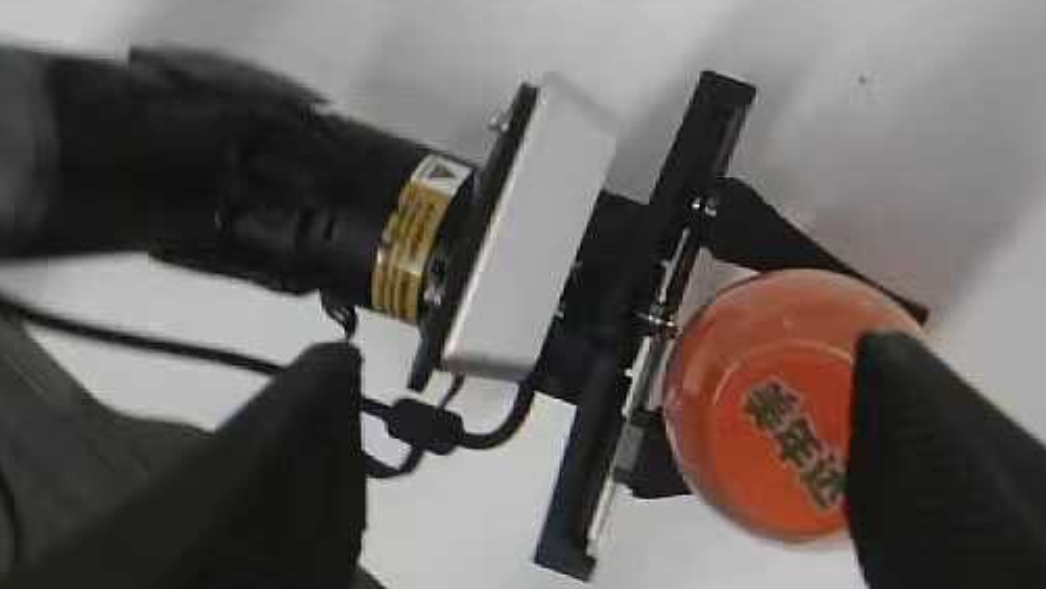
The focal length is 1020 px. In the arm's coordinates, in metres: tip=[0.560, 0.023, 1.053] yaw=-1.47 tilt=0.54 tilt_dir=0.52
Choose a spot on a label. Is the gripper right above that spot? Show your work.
Label: at (437, 180)
Spot straight below the gripper: (704, 349)
Error right in the image ~ -0.093 m
Error up in the image ~ 0.042 m
Image right, in the arm's axes = (cos(yaw), sin(yaw)) = (cos(-1.47), sin(-1.47)) = (0.101, -0.995)
Image up, in the arm's axes = (-sin(yaw), cos(yaw)) = (0.995, 0.101)
Move = error right * image right + error up * image up = -0.093 * (0.101, -0.995) + 0.042 * (0.995, 0.101) = (0.032, 0.097) m
Target = tip + move = (0.560, 0.023) + (0.032, 0.097) = (0.592, 0.120) m
Distance to move = sqrt(0.032**2 + 0.097**2) = 0.102 m
Lined up (within 0.02 m)? 0.102 >= 0.02, so no
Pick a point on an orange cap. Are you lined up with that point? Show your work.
Orange cap: at (756, 406)
Spot straight below the gripper: (704, 349)
Error right in the image ~ 0.014 m
Error up in the image ~ -0.005 m
Image right, in the arm's axes = (cos(yaw), sin(yaw)) = (cos(-1.47), sin(-1.47)) = (0.101, -0.995)
Image up, in the arm's axes = (-sin(yaw), cos(yaw)) = (0.995, 0.101)
Move = error right * image right + error up * image up = 0.014 * (0.101, -0.995) + (-0.005) * (0.995, 0.101) = (-0.004, -0.014) m
Target = tip + move = (0.560, 0.023) + (-0.004, -0.014) = (0.556, 0.009) m
Distance to move = sqrt((-0.004)**2 + (-0.014)**2) = 0.015 m
Lined up (within 0.02 m)? 0.015 < 0.02, so yes
